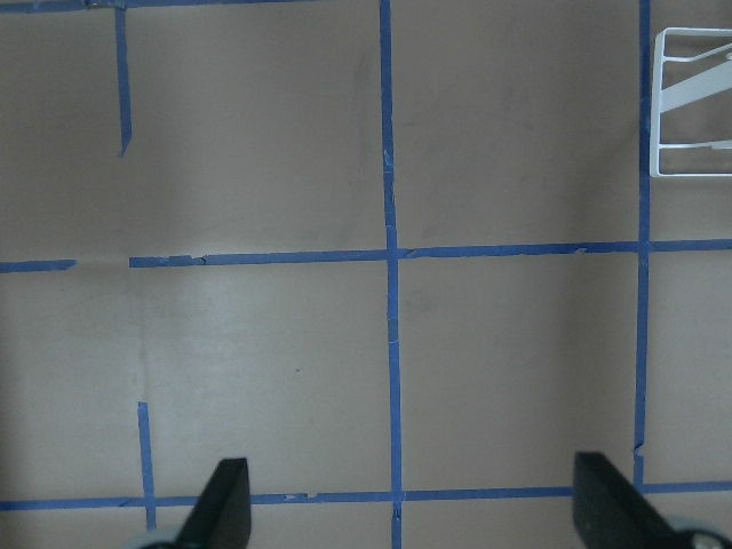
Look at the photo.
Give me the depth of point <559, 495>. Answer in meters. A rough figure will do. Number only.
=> 0.53
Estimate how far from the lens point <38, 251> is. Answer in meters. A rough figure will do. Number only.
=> 0.51
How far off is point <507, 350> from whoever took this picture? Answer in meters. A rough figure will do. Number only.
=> 0.51
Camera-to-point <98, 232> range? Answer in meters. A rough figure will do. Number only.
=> 0.50
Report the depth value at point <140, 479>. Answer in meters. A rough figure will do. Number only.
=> 0.53
